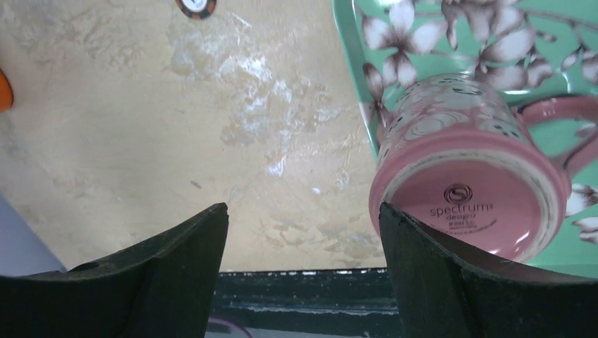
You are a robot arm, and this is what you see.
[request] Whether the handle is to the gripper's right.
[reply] yes
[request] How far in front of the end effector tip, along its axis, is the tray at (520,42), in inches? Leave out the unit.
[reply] 4.5
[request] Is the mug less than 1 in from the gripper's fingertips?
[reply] no
